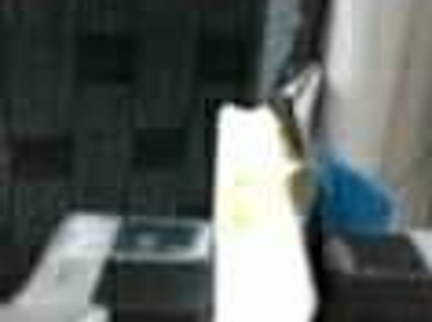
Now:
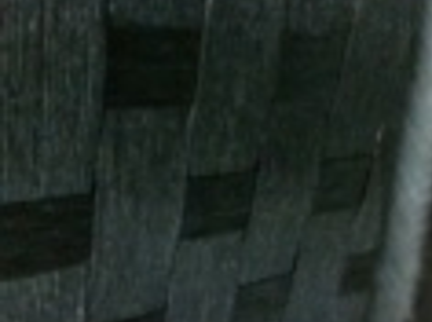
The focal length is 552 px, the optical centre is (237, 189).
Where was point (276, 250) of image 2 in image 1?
[167, 105]
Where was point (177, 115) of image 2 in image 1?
out of view
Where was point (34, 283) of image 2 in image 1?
out of view
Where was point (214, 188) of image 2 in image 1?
[101, 43]
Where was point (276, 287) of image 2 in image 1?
[172, 137]
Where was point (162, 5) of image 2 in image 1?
out of view
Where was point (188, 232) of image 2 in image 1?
[84, 75]
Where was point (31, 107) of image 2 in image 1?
out of view
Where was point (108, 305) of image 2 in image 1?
[24, 122]
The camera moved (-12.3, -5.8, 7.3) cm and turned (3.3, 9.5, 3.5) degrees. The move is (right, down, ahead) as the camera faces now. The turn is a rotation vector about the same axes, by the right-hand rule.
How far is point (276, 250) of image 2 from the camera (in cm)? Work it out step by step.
In image 1: (167, 105)
Lens distortion: small
Corrected for the turn = (167, 105) rotated by (-3.3, -9.5, -3.5) degrees = (68, 142)
Parallax in x = 68 − 276 = -208 px
Pixels from centre = 68 − 237 = -169 px
Depth = (focal length × move right − pixels from centre × move ahead) ÷ parallax = (552 × (-12.3) − (-169) × 7.3) ÷ (-208) = (-6789.6 − (-1233.7)) ÷ (-208) = -5555.9 ÷ (-208) = 26.7 cm
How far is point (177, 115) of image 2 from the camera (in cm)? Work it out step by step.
In image 1: out of view, so can't triangulate
Estimated depth ≈ 20.6 cm
